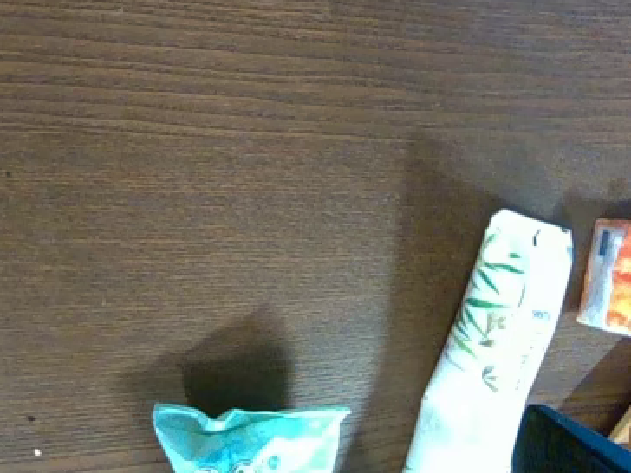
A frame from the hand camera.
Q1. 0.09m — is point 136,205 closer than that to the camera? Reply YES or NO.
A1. NO

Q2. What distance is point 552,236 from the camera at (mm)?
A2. approximately 265mm

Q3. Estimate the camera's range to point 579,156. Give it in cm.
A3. approximately 28.9cm

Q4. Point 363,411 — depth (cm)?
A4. approximately 27.8cm

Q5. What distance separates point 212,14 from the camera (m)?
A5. approximately 0.227m

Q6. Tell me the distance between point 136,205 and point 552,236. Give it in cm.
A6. approximately 18.3cm

